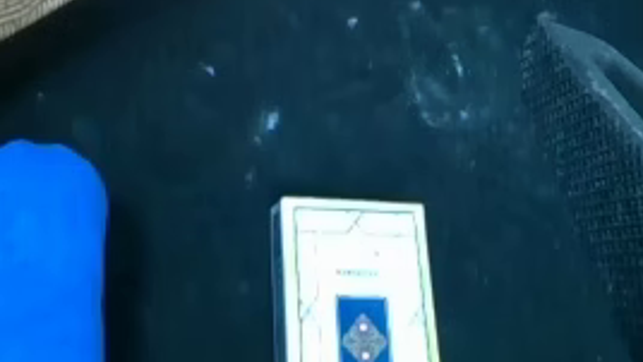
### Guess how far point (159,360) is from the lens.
29.8 centimeters

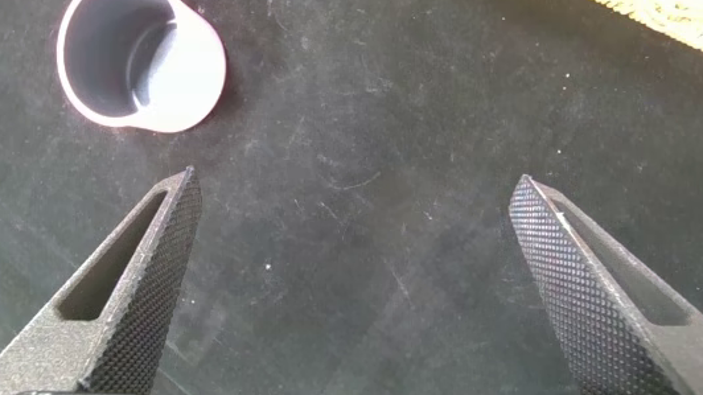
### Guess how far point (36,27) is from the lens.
31.1 centimeters

